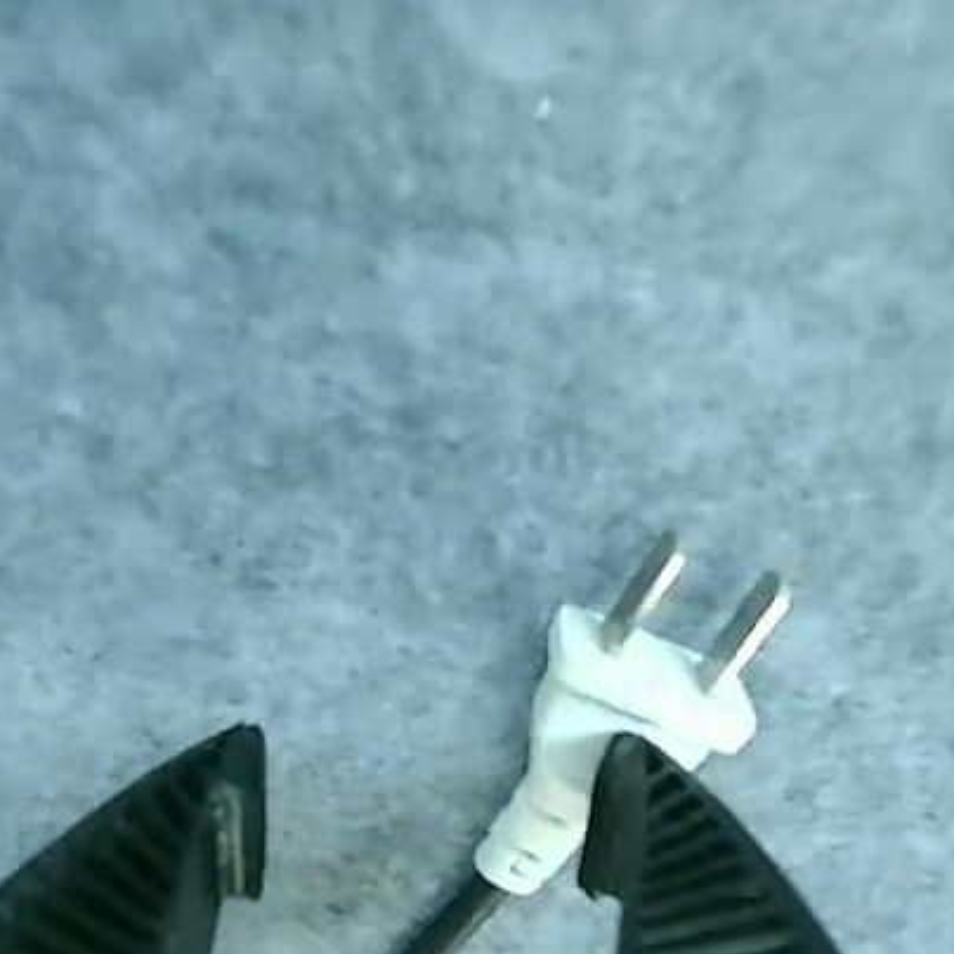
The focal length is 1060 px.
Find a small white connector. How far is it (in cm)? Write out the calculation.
Position in the image: (617, 678)
Opposite edges: (535, 694), (710, 752)
Apparent size = √((710 − 535)² + (752 − 694)²) = 184 px
True size ≈ 2.1 cm
Distance = focal length × true size ÷ apparent size = 1060 × 2.1 ÷ 184 = 12.1 cm
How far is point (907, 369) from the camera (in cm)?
10.6
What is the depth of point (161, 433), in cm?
11.2
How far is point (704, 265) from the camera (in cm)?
10.2
